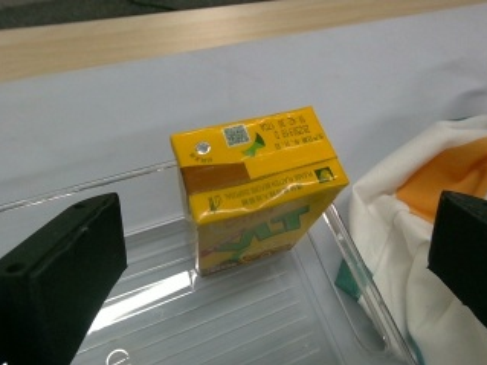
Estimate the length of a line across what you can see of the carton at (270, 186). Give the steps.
Actual size ≈ 6.5 cm
Endpoints: (187, 205), (342, 170)
Apparent size = √((342 − 187)² + (205 − 170)²) = 159 px
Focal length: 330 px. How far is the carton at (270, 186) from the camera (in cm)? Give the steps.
Depth = focal length × actual size / apparent size = 330 × 6.5 / 159 = 13.5 cm
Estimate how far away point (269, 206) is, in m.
0.13
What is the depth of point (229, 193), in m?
0.13
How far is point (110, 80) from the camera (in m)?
0.28
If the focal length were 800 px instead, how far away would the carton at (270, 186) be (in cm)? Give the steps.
Depth = focal length × actual size / apparent size = 800 × 6.5 / 159 = 32.7 cm
